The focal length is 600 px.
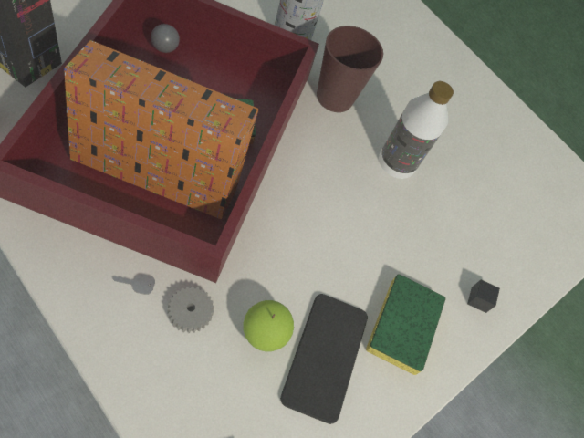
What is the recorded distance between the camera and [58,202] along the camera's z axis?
2.398 ft

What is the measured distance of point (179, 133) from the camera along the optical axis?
713 millimetres

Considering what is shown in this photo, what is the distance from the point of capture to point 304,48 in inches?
36.30

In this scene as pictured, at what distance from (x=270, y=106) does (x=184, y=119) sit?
0.871 ft

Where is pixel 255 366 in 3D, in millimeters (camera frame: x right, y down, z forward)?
(-44, 181, 737)

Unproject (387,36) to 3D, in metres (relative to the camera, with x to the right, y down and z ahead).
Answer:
(0.172, -0.330, 1.072)

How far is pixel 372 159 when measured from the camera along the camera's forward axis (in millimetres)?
930

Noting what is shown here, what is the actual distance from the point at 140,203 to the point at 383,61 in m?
0.50

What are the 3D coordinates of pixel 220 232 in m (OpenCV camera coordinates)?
(-0.097, 0.018, 0.813)

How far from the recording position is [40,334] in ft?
4.67

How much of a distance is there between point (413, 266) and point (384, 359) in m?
0.15

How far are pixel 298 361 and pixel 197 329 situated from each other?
0.13 meters

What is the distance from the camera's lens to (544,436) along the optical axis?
1550mm

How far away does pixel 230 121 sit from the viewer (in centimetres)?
70.3

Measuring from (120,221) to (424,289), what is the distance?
40.6cm

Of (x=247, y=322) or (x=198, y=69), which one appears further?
(x=198, y=69)

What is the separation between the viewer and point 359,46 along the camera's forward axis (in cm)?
92.1

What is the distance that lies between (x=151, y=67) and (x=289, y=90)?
0.713 feet

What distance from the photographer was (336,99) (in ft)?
3.05
